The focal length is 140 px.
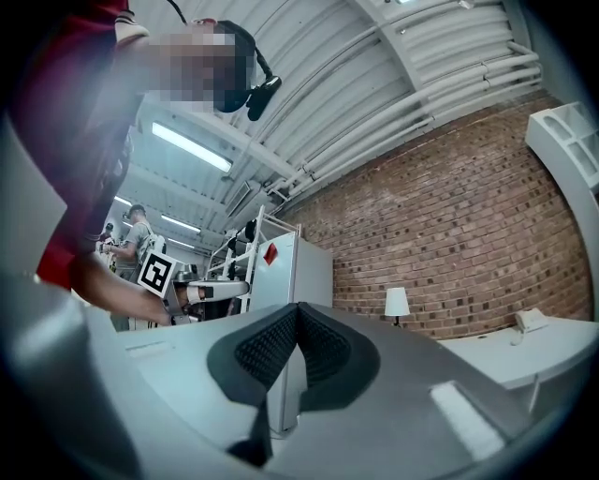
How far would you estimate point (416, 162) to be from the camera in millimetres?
1012

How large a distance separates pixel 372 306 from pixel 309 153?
1.978 m

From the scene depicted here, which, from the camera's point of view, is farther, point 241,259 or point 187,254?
point 187,254

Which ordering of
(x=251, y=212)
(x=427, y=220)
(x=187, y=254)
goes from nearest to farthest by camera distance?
(x=427, y=220)
(x=251, y=212)
(x=187, y=254)

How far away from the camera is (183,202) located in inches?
121.53

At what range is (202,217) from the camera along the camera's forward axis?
3760 mm

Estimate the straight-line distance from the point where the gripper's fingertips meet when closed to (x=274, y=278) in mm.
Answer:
975

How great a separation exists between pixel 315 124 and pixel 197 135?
170.6 centimetres

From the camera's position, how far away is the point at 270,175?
2.303 meters

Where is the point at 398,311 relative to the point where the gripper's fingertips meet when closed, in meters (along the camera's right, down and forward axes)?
(0.597, 0.397, 0.579)

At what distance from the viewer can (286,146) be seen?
1774 millimetres

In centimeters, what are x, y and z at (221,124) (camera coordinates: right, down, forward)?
(-97.1, -139.9, 136.7)

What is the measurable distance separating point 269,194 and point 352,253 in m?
1.627

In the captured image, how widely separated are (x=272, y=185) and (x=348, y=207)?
4.229ft

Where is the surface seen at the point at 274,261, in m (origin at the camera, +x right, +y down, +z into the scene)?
(-0.194, 0.197, 1.105)

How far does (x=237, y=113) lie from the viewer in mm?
1346

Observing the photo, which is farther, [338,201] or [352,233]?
[338,201]

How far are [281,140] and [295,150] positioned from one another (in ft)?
0.798

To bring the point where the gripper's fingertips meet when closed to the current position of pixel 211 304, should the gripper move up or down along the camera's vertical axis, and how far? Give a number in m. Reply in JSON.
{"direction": "down", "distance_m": 0.080}

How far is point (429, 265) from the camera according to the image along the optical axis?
0.775 metres

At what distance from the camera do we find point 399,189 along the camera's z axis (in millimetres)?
1107

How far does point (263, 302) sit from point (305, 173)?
1.645 metres

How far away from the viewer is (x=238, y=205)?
8.748 feet

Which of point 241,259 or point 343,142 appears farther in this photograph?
point 241,259

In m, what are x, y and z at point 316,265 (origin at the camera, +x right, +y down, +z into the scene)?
(0.148, 0.246, 1.159)

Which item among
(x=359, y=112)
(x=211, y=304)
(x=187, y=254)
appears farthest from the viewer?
(x=187, y=254)

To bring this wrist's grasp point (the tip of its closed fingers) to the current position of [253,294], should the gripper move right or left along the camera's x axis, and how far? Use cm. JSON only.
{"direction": "left", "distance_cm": 39.9}
